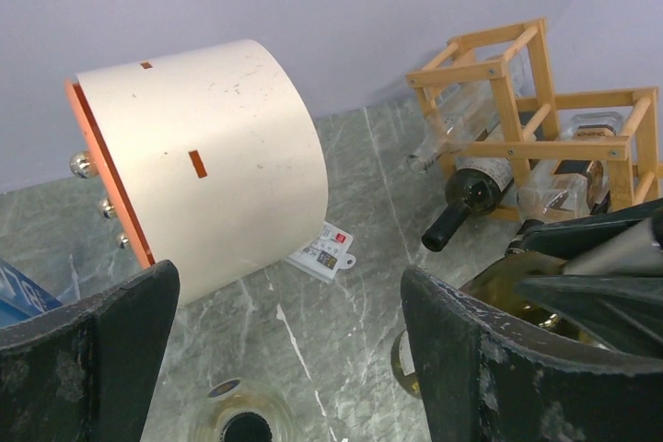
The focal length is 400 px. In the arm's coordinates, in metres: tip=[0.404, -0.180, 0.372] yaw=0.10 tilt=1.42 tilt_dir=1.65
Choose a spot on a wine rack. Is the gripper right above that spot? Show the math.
Wine rack: at (610, 146)
Spot straight below the gripper: (251, 394)
Error right in the picture: about 0.343 m
Error up in the picture: about 0.219 m
Picture right, in the arm's axes = (cos(yaw), sin(yaw)) = (cos(0.10), sin(0.10)) = (0.995, 0.100)
Picture up, in the arm's axes = (-sin(yaw), cos(yaw)) = (-0.100, 0.995)
Move = error right * picture right + error up * picture up = 0.343 * (0.995, 0.100) + 0.219 * (-0.100, 0.995) = (0.319, 0.252) m
Goal = tip + move = (0.404, -0.180) + (0.319, 0.252) = (0.723, 0.072) m
Distance to move = sqrt(0.319^2 + 0.252^2) = 0.407 m
Lined up (within 0.02 m)? 0.407 >= 0.02, so no
